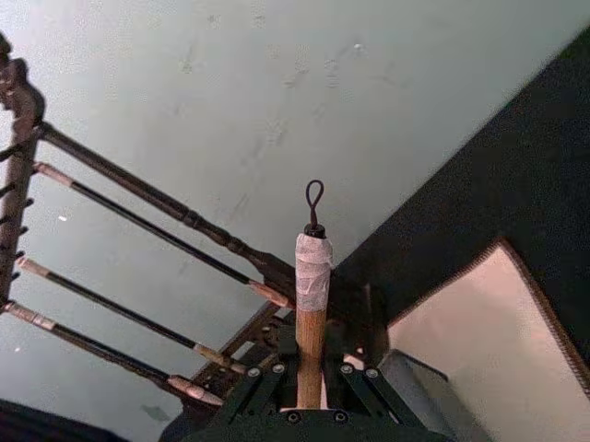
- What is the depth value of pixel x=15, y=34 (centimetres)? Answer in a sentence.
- Seen from the camera, pixel x=15, y=34 lies at a depth of 37.5cm.
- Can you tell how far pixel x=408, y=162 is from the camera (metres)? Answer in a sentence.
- In camera coordinates, pixel x=408, y=162 has a depth of 0.409m.
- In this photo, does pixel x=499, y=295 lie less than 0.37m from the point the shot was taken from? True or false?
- True
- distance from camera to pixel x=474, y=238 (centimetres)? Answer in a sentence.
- Pixel x=474, y=238 appears at a camera distance of 30.0cm.
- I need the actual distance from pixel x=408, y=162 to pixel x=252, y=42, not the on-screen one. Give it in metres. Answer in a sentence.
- Taking depth into account, pixel x=408, y=162 and pixel x=252, y=42 are 0.210m apart.
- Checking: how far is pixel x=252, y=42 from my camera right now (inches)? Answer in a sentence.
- Measured from the camera, pixel x=252, y=42 is 13.9in away.
